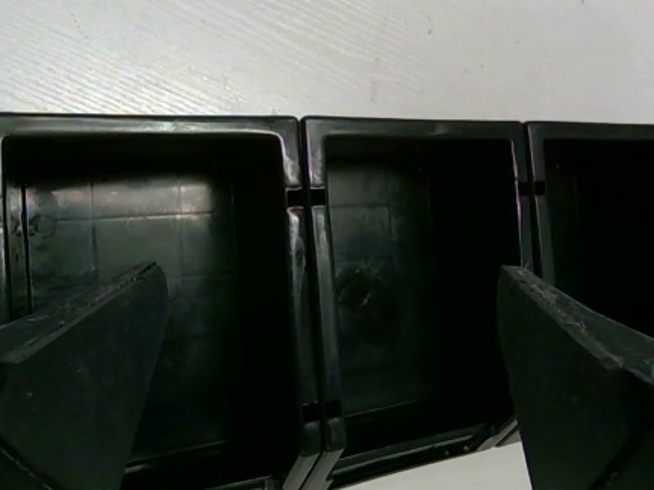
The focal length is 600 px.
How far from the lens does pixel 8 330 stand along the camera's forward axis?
10.0 cm

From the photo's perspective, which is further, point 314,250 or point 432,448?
point 432,448

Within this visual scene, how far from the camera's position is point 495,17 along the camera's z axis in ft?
1.263

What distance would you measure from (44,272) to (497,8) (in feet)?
1.041

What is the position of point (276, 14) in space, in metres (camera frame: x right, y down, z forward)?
(-0.028, -0.129, 0.326)

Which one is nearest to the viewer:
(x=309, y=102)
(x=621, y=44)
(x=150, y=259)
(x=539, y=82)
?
(x=150, y=259)

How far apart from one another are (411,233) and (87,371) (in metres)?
0.265

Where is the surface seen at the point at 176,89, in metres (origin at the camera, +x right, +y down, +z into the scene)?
(-0.078, -0.080, 0.305)

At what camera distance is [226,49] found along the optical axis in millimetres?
315

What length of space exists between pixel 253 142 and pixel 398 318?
15.4 cm

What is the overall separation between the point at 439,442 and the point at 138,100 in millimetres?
234

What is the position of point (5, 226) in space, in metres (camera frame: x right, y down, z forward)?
(-0.110, -0.007, 0.206)

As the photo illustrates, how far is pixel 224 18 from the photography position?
31.5 cm

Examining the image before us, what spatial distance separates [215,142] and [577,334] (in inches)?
7.04

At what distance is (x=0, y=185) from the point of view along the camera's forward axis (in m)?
0.204

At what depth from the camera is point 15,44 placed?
27.7 cm

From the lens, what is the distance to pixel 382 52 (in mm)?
351

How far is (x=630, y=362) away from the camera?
0.084 m

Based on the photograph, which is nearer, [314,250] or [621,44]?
[314,250]

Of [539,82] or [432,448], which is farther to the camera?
[539,82]

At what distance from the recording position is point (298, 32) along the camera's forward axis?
0.331m

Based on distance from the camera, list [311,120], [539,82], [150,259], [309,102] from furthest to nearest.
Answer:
[539,82], [309,102], [150,259], [311,120]

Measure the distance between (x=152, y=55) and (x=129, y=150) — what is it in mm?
82
